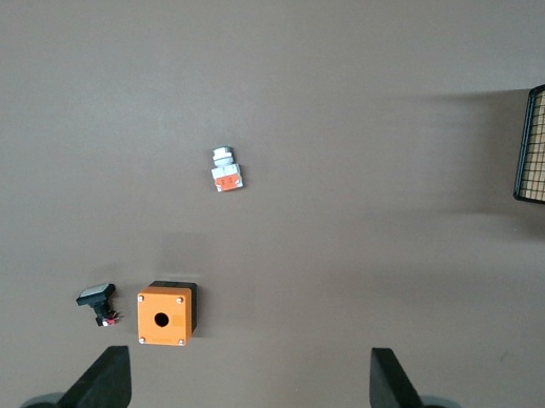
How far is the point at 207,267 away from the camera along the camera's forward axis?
635mm

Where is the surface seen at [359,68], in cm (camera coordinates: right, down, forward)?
(12.4, -19.3, 58.8)

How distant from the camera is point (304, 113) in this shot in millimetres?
600

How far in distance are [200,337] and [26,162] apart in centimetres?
38.7

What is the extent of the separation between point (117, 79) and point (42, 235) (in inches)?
10.78

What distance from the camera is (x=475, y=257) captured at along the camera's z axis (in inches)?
23.80

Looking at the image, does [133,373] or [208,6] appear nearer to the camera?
[208,6]

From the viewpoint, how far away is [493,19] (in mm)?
568

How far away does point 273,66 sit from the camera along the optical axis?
1.955 feet

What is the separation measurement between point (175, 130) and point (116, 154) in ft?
0.325

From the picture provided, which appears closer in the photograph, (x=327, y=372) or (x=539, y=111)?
(x=539, y=111)

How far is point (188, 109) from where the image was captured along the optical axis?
2.004 ft

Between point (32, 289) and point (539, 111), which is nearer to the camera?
point (539, 111)

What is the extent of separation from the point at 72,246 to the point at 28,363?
0.221 metres

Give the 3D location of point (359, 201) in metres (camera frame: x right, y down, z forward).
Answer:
(0.129, -0.004, 0.608)

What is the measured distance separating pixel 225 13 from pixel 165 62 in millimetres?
112

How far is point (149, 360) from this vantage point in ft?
2.162

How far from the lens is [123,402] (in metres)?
0.143

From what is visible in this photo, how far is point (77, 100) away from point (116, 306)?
327 millimetres

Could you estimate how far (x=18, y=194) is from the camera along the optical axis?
0.644 metres

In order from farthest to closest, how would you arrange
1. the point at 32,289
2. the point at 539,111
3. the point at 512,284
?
the point at 32,289
the point at 512,284
the point at 539,111

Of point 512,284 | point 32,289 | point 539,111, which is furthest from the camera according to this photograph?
point 32,289

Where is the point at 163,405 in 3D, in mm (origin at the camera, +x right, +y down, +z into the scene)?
(-181, 336, 666)
